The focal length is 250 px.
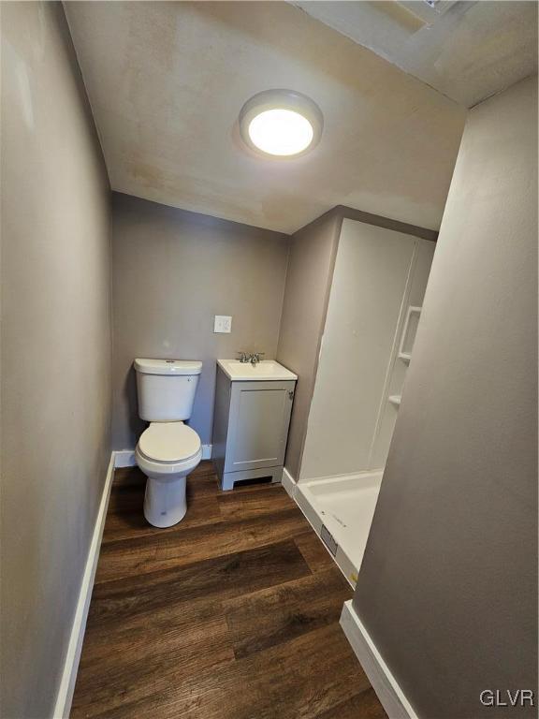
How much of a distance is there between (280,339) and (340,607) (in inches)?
66.0

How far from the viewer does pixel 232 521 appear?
62.1 inches

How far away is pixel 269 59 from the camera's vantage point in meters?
0.69

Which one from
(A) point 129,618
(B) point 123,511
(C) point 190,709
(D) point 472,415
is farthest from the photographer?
(B) point 123,511

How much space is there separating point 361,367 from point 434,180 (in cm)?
108

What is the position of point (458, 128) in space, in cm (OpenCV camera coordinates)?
(64, -78, 84)

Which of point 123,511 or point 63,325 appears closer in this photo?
point 63,325

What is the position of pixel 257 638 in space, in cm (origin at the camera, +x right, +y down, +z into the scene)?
(-5, 116, 104)

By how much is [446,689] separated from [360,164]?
1.80m

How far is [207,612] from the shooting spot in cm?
111

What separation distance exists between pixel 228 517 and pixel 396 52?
2105 millimetres

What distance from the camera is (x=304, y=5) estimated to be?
1.72 feet

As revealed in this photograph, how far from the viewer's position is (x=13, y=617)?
0.46 meters

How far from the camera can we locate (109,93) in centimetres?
84

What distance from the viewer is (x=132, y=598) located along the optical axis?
3.68 ft

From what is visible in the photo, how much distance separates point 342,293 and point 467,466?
3.79ft

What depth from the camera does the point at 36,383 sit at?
56cm

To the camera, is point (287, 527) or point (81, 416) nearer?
point (81, 416)

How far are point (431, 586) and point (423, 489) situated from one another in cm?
27

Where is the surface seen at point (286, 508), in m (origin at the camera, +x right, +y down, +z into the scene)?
(0.12, 1.04, 1.74)

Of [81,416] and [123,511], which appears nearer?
[81,416]

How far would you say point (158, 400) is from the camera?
174cm

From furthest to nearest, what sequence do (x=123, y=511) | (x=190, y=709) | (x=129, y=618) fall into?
(x=123, y=511)
(x=129, y=618)
(x=190, y=709)
